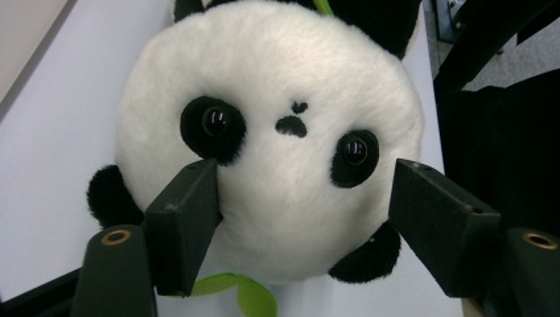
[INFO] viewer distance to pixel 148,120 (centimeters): 11.2
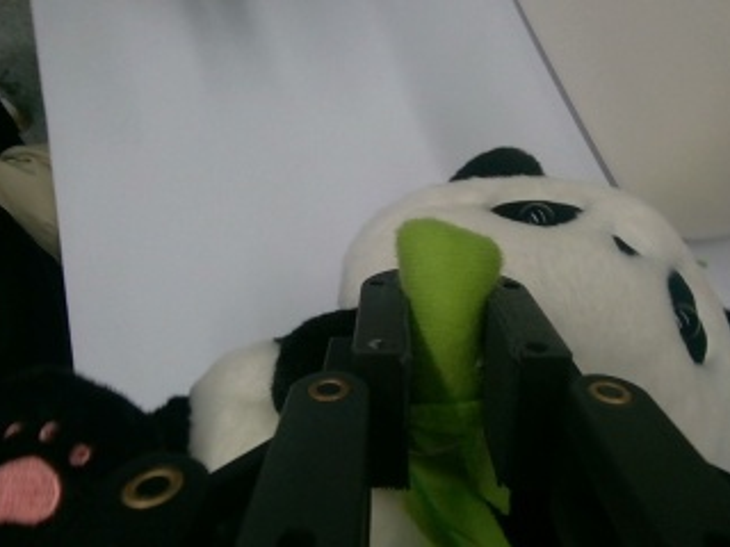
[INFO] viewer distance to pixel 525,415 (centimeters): 7.6
